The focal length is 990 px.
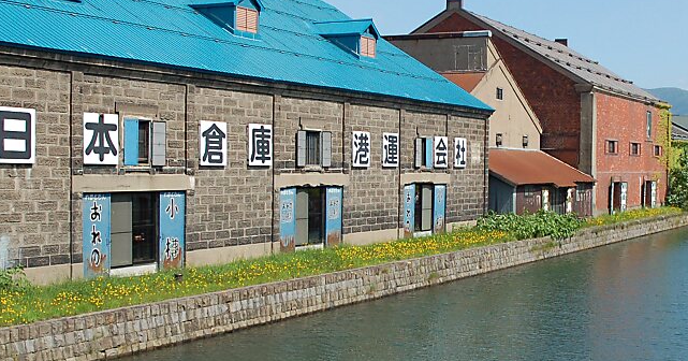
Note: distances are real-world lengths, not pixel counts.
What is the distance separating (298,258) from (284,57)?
7908 mm

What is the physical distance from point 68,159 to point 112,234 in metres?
2.74

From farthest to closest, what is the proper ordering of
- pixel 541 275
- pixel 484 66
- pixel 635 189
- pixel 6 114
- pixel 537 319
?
1. pixel 635 189
2. pixel 484 66
3. pixel 541 275
4. pixel 537 319
5. pixel 6 114

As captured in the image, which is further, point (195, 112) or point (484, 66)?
point (484, 66)

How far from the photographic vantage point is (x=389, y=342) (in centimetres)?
2560

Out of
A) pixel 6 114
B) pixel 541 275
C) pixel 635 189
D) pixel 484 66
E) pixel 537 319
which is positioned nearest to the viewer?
pixel 6 114

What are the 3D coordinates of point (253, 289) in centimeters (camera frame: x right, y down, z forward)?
(-241, 293, 2681)

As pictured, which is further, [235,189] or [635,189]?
[635,189]

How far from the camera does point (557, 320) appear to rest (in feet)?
96.0

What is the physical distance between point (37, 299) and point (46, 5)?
8.81 m

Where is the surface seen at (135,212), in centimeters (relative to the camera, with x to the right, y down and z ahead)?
(-594, 91, 2878)

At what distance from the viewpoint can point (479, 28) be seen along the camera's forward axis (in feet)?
209

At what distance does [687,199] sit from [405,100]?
43596mm

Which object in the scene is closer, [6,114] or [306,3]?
[6,114]

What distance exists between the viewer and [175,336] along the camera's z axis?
951 inches

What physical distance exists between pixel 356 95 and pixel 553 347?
16.0 m

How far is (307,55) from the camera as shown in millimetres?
38281

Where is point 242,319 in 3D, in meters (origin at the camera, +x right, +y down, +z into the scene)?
(-2.68, 3.68, 26.39)

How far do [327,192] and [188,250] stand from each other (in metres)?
8.18

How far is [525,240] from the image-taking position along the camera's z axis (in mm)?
45226

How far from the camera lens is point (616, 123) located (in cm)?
6773

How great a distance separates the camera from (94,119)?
26996 millimetres

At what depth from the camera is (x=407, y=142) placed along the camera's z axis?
42.7 m
